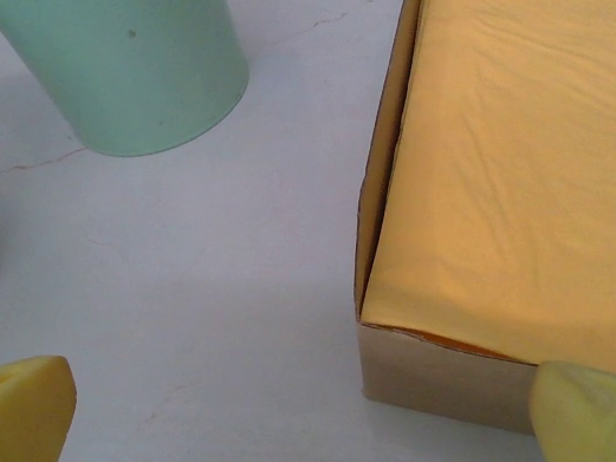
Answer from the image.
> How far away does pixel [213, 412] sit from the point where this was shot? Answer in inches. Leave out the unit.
6.1
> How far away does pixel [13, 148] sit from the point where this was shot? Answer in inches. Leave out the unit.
10.0
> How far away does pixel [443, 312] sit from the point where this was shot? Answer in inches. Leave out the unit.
4.0
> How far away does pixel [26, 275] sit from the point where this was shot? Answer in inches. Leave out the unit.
7.8
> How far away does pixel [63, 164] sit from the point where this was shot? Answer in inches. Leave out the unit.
9.4
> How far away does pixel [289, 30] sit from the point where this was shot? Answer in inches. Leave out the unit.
11.1
